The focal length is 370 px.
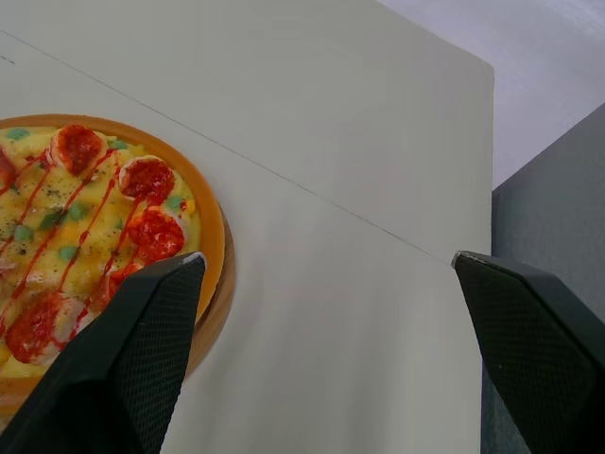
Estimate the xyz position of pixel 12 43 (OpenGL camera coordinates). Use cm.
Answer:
(-22.5, 14.3, -28.0)

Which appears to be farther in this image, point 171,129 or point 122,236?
point 171,129

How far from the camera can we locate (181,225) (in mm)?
213

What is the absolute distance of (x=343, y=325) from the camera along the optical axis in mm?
254

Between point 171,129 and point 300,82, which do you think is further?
point 300,82

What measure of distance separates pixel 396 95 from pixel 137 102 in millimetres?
285

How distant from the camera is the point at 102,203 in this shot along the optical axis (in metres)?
0.211

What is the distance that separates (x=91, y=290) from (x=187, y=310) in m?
0.125

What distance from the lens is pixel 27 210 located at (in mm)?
195

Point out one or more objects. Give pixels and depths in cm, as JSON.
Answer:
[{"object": "pizza", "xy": [85, 218], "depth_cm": 20.4}]

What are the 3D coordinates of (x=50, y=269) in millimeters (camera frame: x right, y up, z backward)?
(-128, -20, -184)

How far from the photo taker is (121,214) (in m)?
0.210

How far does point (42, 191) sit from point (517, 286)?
0.231 metres

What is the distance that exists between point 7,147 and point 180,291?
19.9 cm

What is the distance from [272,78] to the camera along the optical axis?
1.202 feet

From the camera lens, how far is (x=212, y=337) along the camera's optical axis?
0.697 ft

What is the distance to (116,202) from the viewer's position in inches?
8.39

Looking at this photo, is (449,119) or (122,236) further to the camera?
(449,119)
